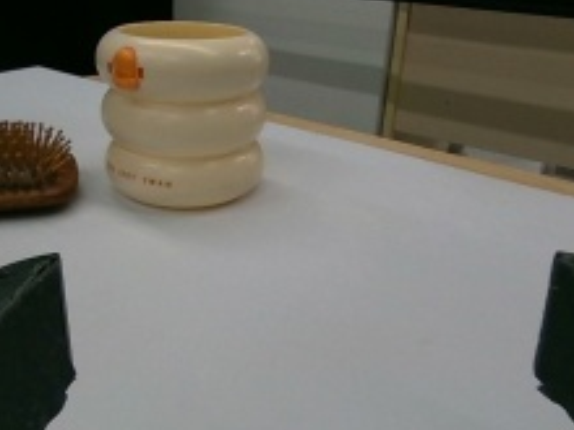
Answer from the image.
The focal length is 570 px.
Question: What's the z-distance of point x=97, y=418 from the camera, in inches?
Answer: Around 8 in

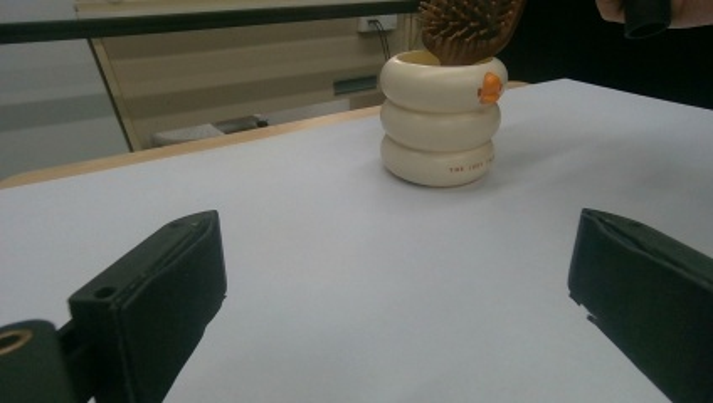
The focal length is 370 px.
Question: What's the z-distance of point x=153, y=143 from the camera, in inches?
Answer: Around 52 in

